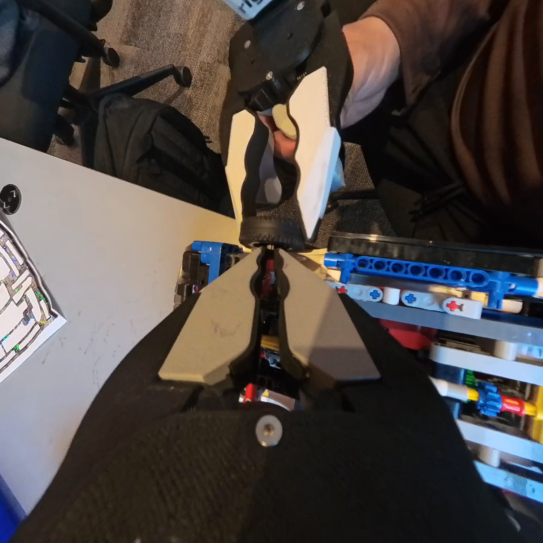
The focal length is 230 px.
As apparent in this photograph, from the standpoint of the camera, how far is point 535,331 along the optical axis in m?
0.098

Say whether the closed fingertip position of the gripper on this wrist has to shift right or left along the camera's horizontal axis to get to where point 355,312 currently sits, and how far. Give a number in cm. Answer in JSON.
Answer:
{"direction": "right", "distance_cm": 3.2}

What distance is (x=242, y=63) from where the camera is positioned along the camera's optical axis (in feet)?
0.547

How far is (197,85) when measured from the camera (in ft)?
3.129

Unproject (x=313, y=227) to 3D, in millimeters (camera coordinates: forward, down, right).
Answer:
(136, -26, 25)

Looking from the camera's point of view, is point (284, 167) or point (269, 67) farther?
point (284, 167)

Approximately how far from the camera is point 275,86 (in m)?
0.156

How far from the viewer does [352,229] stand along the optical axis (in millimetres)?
822

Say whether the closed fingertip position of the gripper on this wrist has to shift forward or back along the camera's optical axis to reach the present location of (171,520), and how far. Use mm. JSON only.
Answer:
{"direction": "back", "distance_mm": 114}

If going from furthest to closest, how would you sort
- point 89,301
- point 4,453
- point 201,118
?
1. point 201,118
2. point 4,453
3. point 89,301

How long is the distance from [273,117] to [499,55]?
0.204m

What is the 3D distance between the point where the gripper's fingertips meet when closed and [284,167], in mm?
129

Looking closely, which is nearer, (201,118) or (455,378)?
(455,378)

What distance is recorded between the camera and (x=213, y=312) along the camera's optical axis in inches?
3.37

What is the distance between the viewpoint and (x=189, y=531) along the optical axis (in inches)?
1.48

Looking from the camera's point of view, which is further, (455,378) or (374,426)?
(455,378)

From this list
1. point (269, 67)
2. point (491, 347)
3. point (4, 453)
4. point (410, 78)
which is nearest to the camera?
point (491, 347)

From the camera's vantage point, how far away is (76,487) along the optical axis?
0.045 meters

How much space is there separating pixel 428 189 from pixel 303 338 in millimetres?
369

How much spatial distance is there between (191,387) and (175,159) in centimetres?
63.3

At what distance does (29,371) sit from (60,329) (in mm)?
67

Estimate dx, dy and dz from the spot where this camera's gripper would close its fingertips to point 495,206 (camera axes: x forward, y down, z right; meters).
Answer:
(0.089, -0.054, 0.238)

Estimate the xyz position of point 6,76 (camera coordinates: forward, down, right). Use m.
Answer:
(0.549, -0.470, -0.638)

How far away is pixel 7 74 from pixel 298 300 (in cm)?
92.8

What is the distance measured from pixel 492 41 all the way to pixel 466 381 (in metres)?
0.296

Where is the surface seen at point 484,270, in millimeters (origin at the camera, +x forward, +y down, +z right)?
(105, 0, 98)

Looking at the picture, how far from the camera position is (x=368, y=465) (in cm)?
4.5
